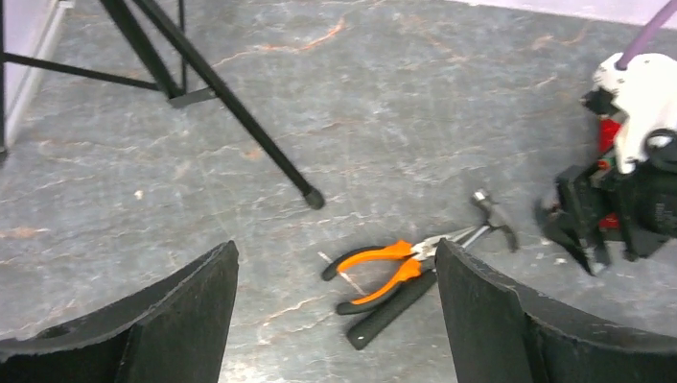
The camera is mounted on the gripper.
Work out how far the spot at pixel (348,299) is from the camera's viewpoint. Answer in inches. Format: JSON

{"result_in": 16.0}

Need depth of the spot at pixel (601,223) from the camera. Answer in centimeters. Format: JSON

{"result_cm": 33.1}

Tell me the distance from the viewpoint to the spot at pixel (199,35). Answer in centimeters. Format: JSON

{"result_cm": 52.0}

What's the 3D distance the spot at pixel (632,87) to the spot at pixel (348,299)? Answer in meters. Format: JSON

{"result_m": 0.290}

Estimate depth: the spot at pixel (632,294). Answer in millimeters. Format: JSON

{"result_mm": 423}

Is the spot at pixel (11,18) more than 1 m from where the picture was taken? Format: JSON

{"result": false}

